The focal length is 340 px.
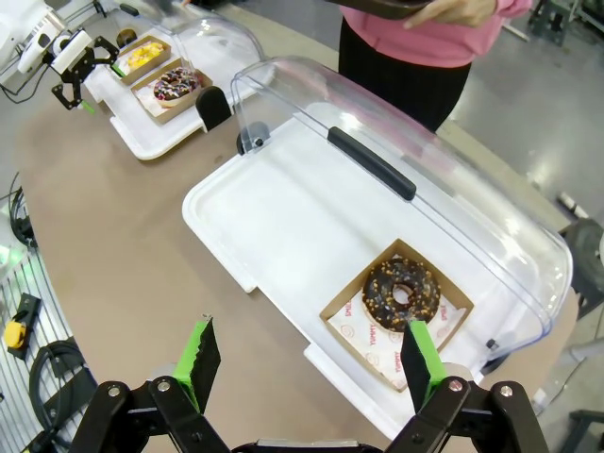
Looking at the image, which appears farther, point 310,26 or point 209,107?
point 310,26

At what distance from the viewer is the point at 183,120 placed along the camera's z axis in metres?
0.578

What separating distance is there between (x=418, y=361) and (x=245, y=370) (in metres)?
0.325

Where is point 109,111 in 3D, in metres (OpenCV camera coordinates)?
(-0.418, -0.265, 0.625)

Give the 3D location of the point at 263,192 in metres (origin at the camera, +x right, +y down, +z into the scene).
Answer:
(-0.056, -0.061, 0.494)

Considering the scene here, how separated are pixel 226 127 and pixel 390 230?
0.329m

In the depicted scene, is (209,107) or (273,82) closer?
(273,82)

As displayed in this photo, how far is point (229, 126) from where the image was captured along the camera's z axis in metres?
0.567

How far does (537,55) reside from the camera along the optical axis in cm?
206.4

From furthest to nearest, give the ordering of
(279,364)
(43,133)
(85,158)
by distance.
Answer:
(43,133) > (85,158) > (279,364)

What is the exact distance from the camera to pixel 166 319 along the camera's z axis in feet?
1.396

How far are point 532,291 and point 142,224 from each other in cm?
51.0

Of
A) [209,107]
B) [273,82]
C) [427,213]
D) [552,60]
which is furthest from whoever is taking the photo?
[552,60]

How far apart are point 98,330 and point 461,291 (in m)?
0.494

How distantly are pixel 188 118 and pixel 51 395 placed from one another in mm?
616

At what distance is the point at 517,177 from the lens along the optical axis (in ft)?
4.994

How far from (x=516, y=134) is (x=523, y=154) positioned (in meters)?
0.152

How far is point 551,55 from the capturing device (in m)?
2.082

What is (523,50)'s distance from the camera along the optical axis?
6.831ft

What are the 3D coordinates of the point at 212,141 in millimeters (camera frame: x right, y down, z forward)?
(-153, -159, 555)

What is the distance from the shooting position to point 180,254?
18.33 inches

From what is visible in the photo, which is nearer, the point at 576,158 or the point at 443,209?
the point at 443,209

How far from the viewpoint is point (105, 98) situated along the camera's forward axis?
62.2 centimetres
